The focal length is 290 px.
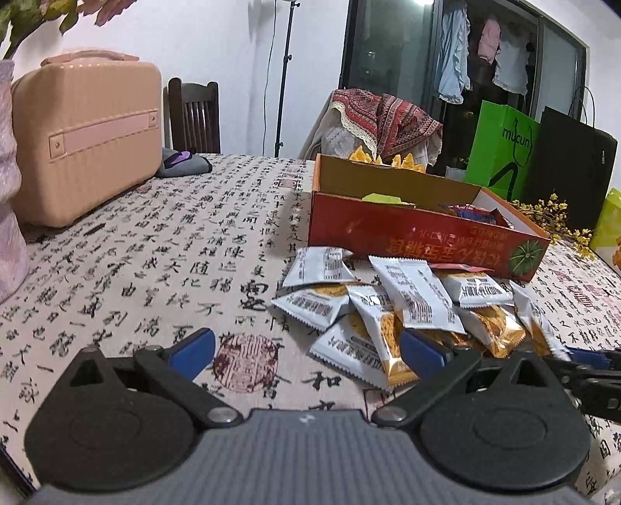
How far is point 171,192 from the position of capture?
43.7 centimetres

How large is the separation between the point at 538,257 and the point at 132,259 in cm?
49.7

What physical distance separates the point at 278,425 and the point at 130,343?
0.18 meters

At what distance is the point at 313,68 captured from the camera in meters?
1.57

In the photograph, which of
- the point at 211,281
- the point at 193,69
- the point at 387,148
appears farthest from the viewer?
the point at 387,148

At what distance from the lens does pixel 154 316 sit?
20.8 cm

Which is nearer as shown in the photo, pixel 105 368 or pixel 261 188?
pixel 105 368

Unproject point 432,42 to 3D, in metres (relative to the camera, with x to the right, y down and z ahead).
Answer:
(0.896, -1.566, 1.521)

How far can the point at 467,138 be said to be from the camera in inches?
107.80

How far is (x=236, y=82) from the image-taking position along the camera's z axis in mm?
1361

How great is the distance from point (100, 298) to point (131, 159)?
0.30 m

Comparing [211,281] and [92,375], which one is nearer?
[92,375]

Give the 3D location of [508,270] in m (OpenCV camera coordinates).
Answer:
(0.261, 0.015, 0.314)

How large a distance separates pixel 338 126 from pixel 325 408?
120.3 centimetres

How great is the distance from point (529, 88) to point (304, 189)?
3.32m

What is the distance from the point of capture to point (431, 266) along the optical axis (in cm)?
25.6

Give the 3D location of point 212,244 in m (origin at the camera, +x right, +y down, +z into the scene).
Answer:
(-0.107, -0.017, 0.314)

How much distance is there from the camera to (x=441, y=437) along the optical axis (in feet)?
0.16

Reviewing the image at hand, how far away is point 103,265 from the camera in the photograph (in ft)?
0.82

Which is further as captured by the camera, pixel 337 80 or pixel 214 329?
pixel 337 80

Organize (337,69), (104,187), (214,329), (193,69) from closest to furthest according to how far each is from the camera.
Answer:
1. (214,329)
2. (104,187)
3. (193,69)
4. (337,69)

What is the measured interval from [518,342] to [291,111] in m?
1.79

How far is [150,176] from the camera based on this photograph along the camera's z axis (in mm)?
482
